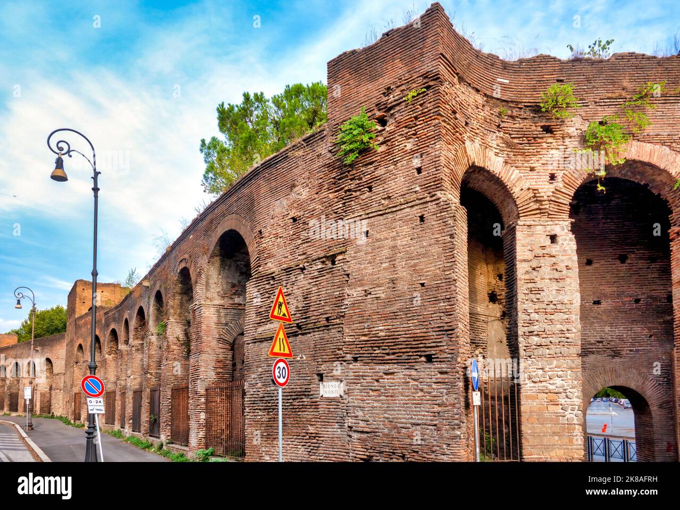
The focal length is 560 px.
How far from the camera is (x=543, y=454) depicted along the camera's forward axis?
847 centimetres

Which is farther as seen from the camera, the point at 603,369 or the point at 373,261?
the point at 603,369

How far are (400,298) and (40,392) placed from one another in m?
42.3

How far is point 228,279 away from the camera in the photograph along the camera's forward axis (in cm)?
1579

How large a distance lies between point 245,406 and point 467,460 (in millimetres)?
5894

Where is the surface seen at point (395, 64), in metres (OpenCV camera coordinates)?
(0.95, -3.26, 9.54)

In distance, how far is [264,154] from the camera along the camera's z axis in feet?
75.2

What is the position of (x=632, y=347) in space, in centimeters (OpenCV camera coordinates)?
(579, 182, 1102)

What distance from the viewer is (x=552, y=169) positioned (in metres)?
9.53

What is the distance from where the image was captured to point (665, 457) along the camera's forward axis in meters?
10.6

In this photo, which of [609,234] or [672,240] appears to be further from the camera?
[609,234]

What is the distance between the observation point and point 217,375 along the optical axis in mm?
15079

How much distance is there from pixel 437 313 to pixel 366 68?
4675 millimetres

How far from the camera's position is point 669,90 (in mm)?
9783

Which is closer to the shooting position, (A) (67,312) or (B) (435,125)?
(B) (435,125)

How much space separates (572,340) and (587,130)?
3.69 m

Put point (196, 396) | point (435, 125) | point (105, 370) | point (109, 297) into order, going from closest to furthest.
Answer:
1. point (435, 125)
2. point (196, 396)
3. point (105, 370)
4. point (109, 297)

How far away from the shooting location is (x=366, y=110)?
9.87 m

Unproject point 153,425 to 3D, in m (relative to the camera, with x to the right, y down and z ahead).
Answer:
(-6.42, 5.89, 19.13)

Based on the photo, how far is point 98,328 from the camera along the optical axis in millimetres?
31971

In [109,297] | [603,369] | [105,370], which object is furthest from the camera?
[109,297]

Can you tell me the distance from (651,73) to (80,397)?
3339 centimetres
